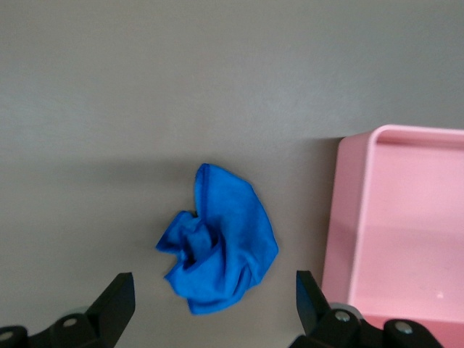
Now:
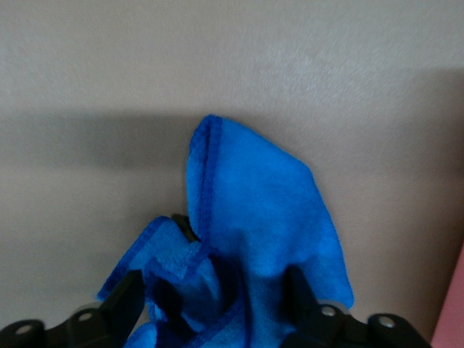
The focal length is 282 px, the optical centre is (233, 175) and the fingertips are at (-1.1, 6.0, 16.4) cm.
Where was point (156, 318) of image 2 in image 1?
[182, 260]
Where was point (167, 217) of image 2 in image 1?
[186, 211]
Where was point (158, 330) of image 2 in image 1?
[183, 264]
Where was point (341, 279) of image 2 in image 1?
[270, 237]
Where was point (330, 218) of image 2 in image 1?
[263, 208]
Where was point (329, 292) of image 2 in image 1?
[264, 243]
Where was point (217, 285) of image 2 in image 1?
[209, 236]
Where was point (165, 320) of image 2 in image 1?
[187, 259]
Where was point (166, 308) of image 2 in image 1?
[187, 252]
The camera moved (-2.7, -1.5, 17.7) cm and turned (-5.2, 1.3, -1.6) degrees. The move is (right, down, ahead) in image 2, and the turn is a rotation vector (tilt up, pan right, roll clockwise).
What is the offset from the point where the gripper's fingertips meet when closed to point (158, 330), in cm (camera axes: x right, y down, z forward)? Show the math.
Match in image 1: (183, 264)
Lens distortion: small
With the camera's turn undone = (183, 264) rotated by (5.2, -1.3, 1.6) degrees = (176, 235)
Disparity in y = 235 - 330 = -95 px
Pixels from centre = 235 - 175 = 60 px
Depth = (focal length * move down - pixels from centre * move ahead) / disparity = (282 * (-1.5) - 60 * 17.7) / (-95) = (-423 - 1062) / (-95) = -1485 / (-95) = 15.6 cm
Right of the camera = (x - centre x) * depth / focal length = (158 - 233) * 15.6 / 282 = -4.1 cm
Down from the camera = (y - centre y) * depth / focal length = (330 - 175) * 15.6 / 282 = 8.6 cm
From the fingertips = (right, down, depth) - fingertips = (-4.1, 8.6, 15.6) - (-1.1, 6.0, 16.4) = (-3.0, 2.6, -0.8) cm
Is that point where the fingertips would close? no
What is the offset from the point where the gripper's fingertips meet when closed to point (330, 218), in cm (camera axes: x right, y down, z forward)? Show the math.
Match in image 1: (263, 208)
Lens distortion: small
With the camera's turn undone = (263, 208) rotated by (5.2, -1.3, 1.6) degrees = (256, 183)
Disparity in x = 256 - 330 = -74 px
Pixels from centre = 256 - 233 = 23 px
Depth = (focal length * move right - pixels from centre * move ahead) / disparity = (282 * (-2.7) - 23 * 17.7) / (-74) = (-761.4 - 407.1) / (-74) = -1168.5 / (-74) = 15.8 cm
Right of the camera = (x - centre x) * depth / focal length = (330 - 233) * 15.8 / 282 = 5.4 cm
Down from the camera = (y - centre y) * depth / focal length = (218 - 175) * 15.8 / 282 = 2.4 cm
From the fingertips = (right, down, depth) - fingertips = (5.4, 2.4, 15.8) - (-1.1, 6.0, 16.4) = (6.5, -3.6, -0.6) cm
Is that point where the fingertips would close? no
